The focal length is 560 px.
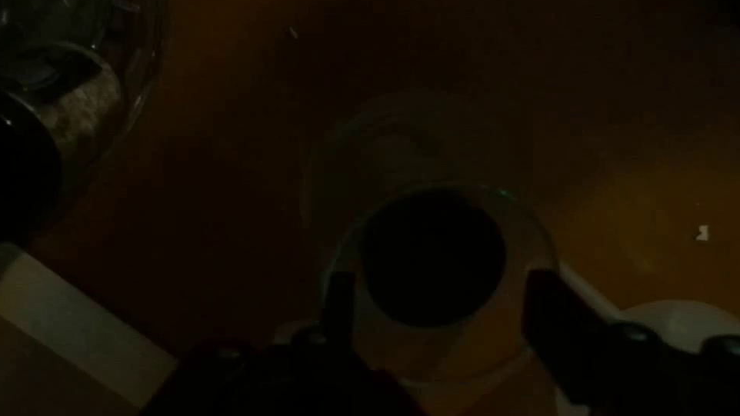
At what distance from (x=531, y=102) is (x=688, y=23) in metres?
0.071

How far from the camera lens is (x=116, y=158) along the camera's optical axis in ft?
0.838

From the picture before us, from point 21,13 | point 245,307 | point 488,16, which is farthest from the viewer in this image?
point 245,307

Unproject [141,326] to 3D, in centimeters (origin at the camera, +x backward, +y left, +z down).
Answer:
(-28.9, 12.0, 6.2)

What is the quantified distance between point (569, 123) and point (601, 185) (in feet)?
0.119

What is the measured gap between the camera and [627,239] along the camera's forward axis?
0.288 metres

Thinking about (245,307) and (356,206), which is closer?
(356,206)

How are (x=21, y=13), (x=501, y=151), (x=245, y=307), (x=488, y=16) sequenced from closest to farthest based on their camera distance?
(x=21, y=13)
(x=488, y=16)
(x=501, y=151)
(x=245, y=307)

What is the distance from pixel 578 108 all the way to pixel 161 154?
0.627 feet

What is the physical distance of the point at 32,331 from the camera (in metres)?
0.238

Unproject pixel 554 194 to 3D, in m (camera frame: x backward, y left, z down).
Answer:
(-0.278, -0.088, -0.006)

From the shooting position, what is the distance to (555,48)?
252mm

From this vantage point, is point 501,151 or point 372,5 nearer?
point 372,5

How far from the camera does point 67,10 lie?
22.0cm

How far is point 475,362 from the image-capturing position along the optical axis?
182mm

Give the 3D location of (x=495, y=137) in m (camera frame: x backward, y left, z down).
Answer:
(-0.265, -0.057, -0.032)

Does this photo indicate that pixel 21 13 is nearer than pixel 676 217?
Yes

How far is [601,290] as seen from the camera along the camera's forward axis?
0.982 feet

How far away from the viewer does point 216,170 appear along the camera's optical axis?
261 millimetres

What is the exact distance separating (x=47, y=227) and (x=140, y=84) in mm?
91

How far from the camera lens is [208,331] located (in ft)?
0.961

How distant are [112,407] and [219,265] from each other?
0.080m

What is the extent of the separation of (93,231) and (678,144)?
0.280 m
